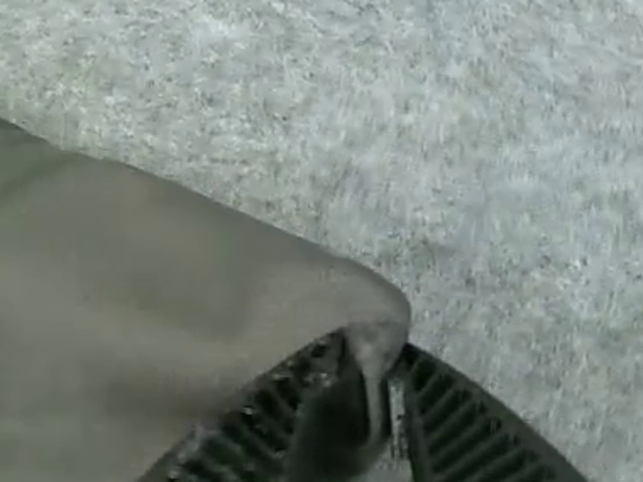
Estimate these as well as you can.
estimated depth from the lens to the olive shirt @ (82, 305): 17.6 cm.
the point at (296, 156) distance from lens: 21.3 cm.
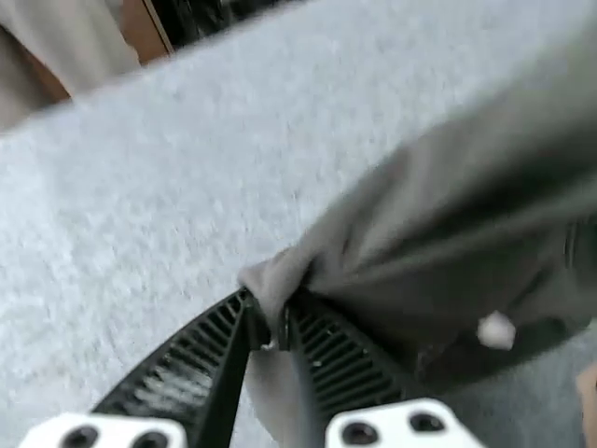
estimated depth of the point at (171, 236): 38.2 cm.
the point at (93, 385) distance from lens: 33.5 cm.
